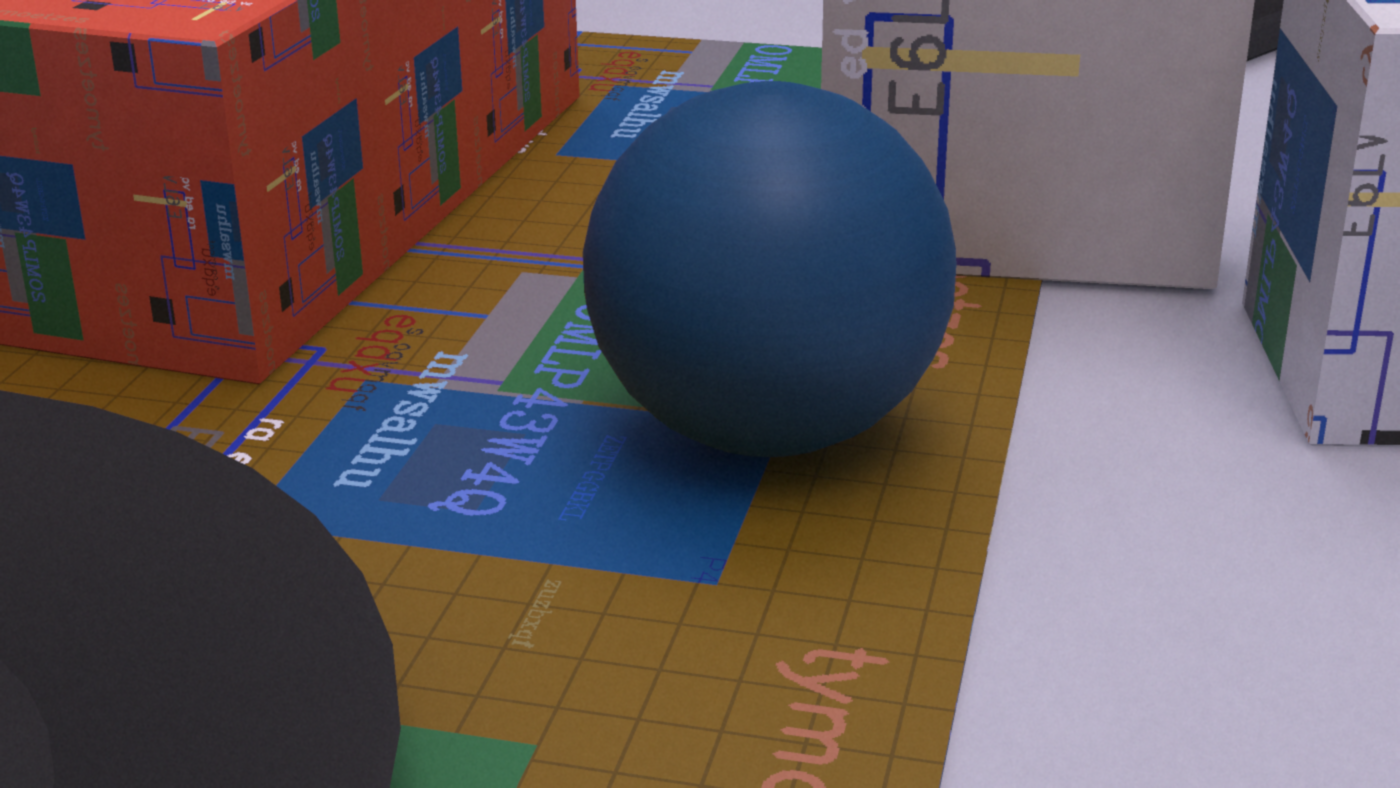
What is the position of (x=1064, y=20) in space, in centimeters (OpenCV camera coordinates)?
(7.4, -7.6, 39.3)

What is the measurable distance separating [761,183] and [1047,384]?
0.309 feet

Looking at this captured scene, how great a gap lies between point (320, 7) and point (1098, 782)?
21.5 cm

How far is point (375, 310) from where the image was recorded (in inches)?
16.15

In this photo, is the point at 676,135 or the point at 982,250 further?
the point at 982,250

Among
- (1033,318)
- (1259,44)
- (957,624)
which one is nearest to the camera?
(957,624)

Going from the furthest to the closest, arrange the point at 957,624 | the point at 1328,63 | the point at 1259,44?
the point at 1259,44
the point at 1328,63
the point at 957,624

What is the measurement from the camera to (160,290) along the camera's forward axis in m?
0.38

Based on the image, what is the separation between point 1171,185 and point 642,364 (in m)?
0.14

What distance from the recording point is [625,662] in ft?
0.98

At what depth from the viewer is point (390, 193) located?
0.42 meters

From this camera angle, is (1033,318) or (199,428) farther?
(1033,318)

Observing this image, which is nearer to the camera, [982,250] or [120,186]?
[120,186]

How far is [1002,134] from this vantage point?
1.333ft

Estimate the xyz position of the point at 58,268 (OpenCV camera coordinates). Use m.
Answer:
(-0.127, -0.025, 0.382)

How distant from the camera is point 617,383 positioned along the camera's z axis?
38.0 cm

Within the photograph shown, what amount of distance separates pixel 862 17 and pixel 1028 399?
8.7 centimetres

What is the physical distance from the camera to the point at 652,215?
321mm

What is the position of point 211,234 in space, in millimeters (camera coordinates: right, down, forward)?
(-93, -30, 367)

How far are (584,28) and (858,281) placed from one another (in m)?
0.29

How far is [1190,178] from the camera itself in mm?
405

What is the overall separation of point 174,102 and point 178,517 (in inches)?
3.43

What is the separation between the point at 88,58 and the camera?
1.171 feet
